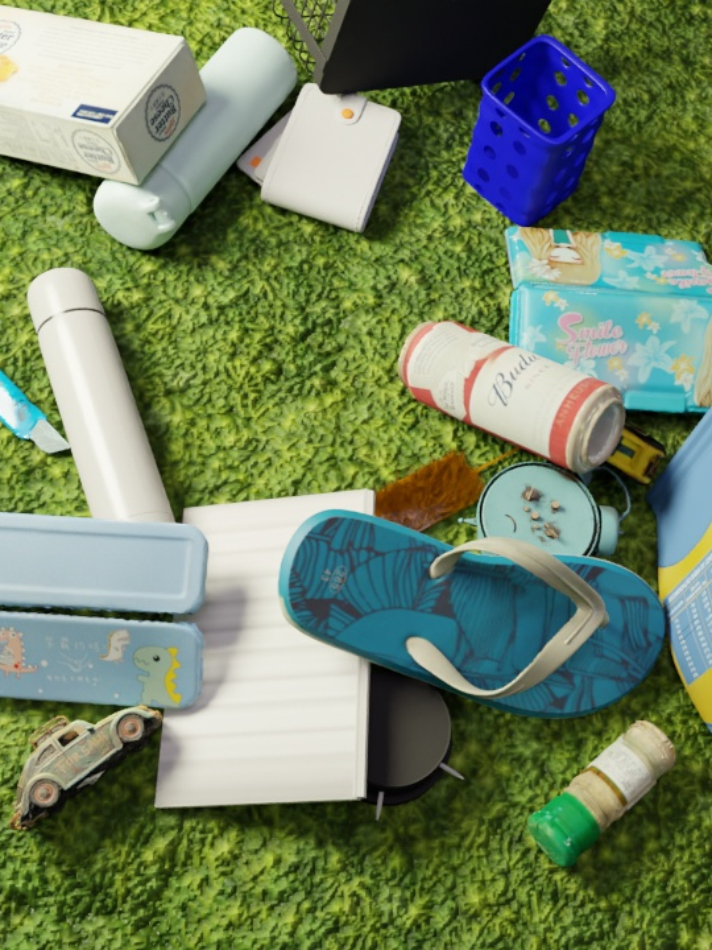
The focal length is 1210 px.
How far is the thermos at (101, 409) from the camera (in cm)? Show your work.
Edges: (50, 269), (135, 522)
Actual size parallel to the image plane: about 19.1 cm
Size in pixels = sqrt((135 - 50)^2 + (522 - 269)^2) = 267 px
Depth = focal length * actual size / size in pixels = 1210 * 19.1 / 267 = 86.6 cm
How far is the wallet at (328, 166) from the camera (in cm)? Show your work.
Edges: (241, 156), (373, 205)
Actual size parallel to the image plane: about 11.7 cm
Size in pixels = sqrt((373 - 241)^2 + (205 - 156)^2) = 141 px
Depth = focal length * actual size / size in pixels = 1210 * 11.7 / 141 = 100.4 cm
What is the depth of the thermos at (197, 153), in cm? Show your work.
Edges: (279, 43), (113, 236)
Actual size parallel to the image plane: about 20.4 cm
Size in pixels = sqrt((279 - 113)^2 + (236 - 43)^2) = 255 px
Depth = focal length * actual size / size in pixels = 1210 * 20.4 / 255 = 96.8 cm
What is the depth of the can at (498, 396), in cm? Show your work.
Edges: (402, 347), (620, 439)
Actual size parallel to the image plane: about 17.3 cm
Size in pixels = sqrt((620 - 402)^2 + (439 - 347)^2) = 237 px
Depth = focal length * actual size / size in pixels = 1210 * 17.3 / 237 = 88.3 cm
